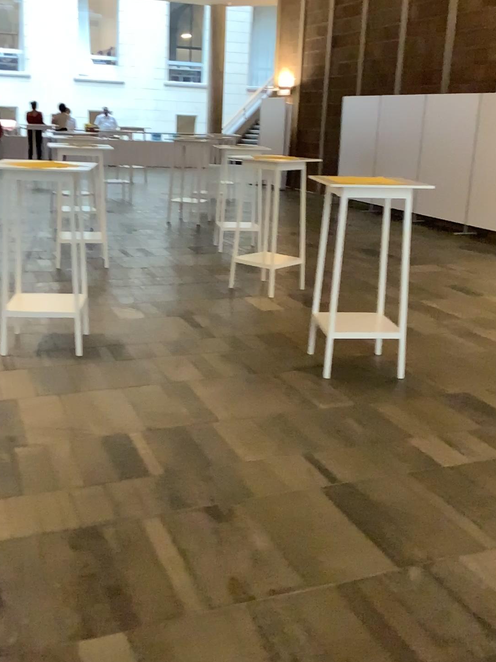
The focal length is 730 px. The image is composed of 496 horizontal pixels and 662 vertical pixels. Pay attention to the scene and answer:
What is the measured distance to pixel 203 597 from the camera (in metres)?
2.43

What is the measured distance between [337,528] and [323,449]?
69cm

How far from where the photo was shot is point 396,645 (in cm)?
226

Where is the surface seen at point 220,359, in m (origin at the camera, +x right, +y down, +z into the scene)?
(-0.18, 0.18, 4.67)

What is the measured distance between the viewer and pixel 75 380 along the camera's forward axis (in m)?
4.22

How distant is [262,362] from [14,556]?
7.61 ft

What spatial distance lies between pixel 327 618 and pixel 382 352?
2736mm

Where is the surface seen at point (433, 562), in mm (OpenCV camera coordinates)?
(663, 825, 2680)

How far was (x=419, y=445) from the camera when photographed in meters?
3.63

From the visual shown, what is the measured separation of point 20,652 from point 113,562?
0.48 meters

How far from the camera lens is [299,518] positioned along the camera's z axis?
2.92 metres

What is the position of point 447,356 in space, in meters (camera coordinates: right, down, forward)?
(1.33, 0.17, 4.94)

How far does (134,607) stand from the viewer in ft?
7.77

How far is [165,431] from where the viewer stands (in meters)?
3.62

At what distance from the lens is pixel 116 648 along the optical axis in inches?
86.3

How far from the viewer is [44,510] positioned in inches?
113
